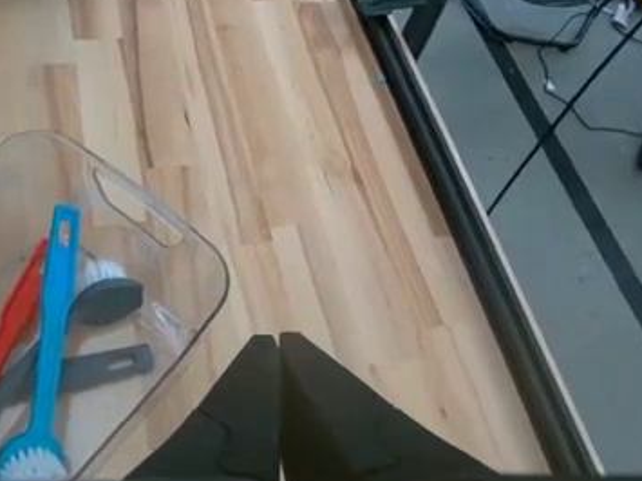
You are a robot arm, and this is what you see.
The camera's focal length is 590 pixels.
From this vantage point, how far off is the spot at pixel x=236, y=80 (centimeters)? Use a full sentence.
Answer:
In this image, the depth of the spot at pixel x=236, y=80 is roughly 54.9 cm.
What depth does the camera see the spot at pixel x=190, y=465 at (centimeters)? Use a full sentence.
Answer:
From the lens, the spot at pixel x=190, y=465 is about 5.8 cm away.
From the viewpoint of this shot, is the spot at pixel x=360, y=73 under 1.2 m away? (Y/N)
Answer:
Y
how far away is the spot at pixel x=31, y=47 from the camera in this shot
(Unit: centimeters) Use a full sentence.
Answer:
The spot at pixel x=31, y=47 has a depth from the camera of 50.7 cm.
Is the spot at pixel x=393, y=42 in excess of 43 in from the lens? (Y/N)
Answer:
N
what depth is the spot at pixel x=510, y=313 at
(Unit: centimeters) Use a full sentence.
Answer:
From where the picture was taken, the spot at pixel x=510, y=313 is about 48.0 cm away.
